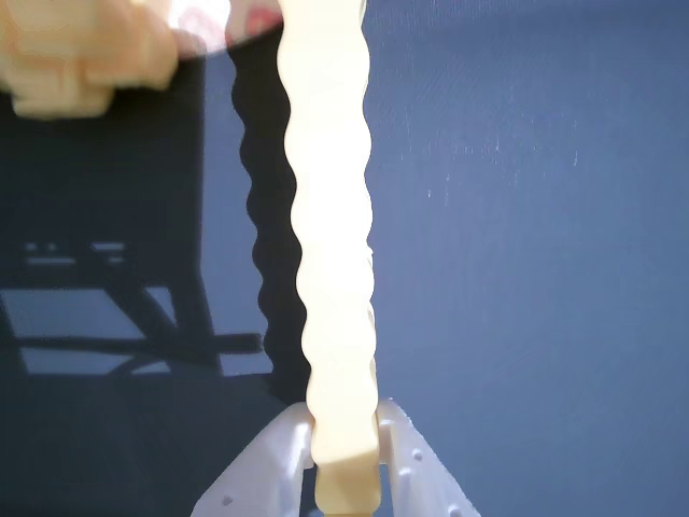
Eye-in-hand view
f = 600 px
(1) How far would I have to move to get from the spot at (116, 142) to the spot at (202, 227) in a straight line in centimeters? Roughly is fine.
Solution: approx 3 cm
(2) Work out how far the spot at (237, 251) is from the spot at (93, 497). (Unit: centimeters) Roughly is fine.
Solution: Close to 9 cm.
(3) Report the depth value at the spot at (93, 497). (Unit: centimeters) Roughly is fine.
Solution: 14 cm from the camera.
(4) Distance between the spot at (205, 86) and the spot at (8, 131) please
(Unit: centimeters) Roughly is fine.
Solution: 6 cm or so.
